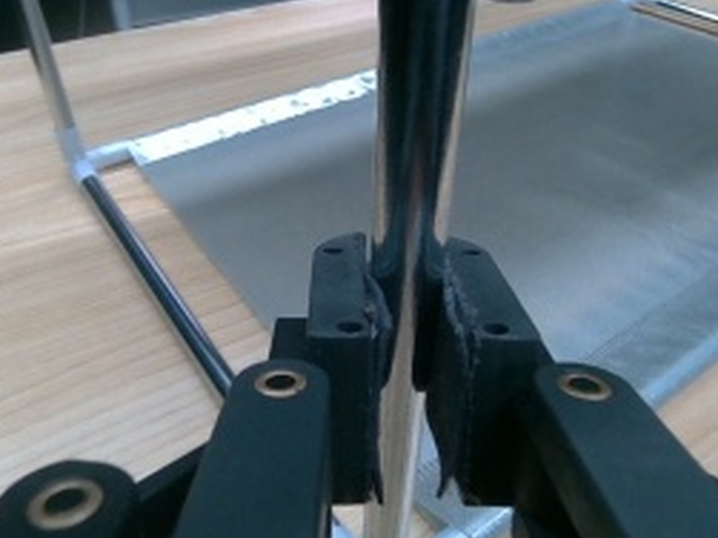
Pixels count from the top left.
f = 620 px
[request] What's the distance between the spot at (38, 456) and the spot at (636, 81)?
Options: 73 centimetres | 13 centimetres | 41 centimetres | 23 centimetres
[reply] 41 centimetres
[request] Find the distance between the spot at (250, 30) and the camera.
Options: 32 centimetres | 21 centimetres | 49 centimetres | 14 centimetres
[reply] 49 centimetres
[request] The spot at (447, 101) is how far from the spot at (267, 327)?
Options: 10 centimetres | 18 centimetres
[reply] 18 centimetres
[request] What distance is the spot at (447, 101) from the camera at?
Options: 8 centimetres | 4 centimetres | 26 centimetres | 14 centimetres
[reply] 8 centimetres
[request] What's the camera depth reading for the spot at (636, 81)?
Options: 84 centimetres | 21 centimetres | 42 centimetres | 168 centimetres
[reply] 42 centimetres
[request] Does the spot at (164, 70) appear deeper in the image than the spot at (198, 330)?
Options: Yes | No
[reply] Yes
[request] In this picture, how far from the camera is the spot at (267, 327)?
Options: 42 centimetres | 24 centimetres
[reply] 24 centimetres
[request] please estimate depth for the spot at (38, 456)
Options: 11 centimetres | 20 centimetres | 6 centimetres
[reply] 20 centimetres
